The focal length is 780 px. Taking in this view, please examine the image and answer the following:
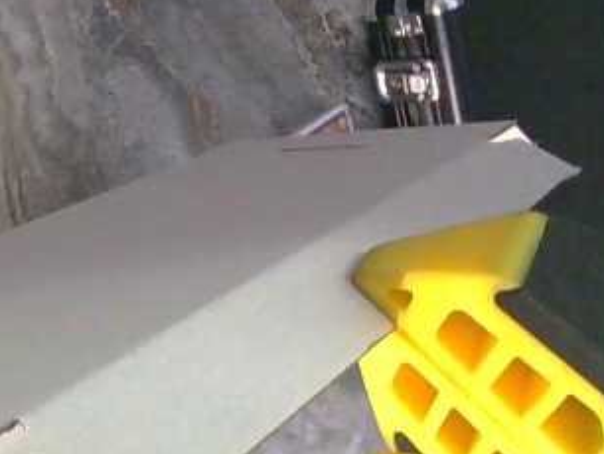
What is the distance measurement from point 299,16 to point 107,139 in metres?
0.15

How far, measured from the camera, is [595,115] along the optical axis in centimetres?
57.8

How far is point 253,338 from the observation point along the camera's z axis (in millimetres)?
148

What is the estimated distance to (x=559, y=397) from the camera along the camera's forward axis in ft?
0.47

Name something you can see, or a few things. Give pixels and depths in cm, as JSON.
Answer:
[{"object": "paper box", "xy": [149, 304], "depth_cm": 15.5}]

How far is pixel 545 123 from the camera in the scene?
0.53m

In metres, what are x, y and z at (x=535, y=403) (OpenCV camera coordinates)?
(0.041, 0.032, 0.147)

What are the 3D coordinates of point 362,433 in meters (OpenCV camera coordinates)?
(0.039, 0.138, 0.531)

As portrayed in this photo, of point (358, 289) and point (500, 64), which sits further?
point (500, 64)

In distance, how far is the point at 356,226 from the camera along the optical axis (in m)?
0.19

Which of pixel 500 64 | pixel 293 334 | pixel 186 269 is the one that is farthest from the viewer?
pixel 500 64

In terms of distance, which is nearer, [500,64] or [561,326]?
[561,326]

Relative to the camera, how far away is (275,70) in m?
0.44

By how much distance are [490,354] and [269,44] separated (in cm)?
31.5

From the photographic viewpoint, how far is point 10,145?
0.33 meters

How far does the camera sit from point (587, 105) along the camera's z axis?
569mm

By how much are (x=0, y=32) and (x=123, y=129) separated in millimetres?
76

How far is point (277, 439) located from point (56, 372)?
0.36m
